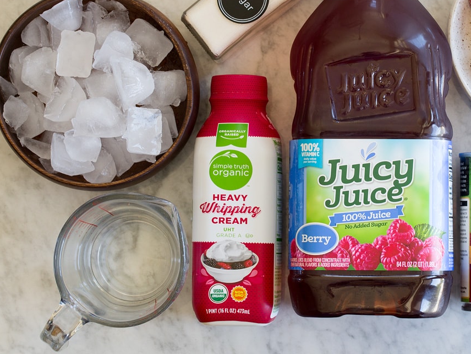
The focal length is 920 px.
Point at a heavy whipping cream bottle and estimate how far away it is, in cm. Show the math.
Location: (237, 208)
Endpoints: (235, 323), (239, 75)
Size in the image = √((239 − 235)² + (323 − 75)²) = 248 px
Physical size ≈ 17.5 cm
Depth = focal length × physical size ÷ size in the image = 920 × 17.5 ÷ 248 = 64.9 cm
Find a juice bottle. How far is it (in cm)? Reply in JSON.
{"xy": [370, 149], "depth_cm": 63.4}
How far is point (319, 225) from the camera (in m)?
0.636
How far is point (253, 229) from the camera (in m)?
0.651
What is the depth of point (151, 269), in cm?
70.1
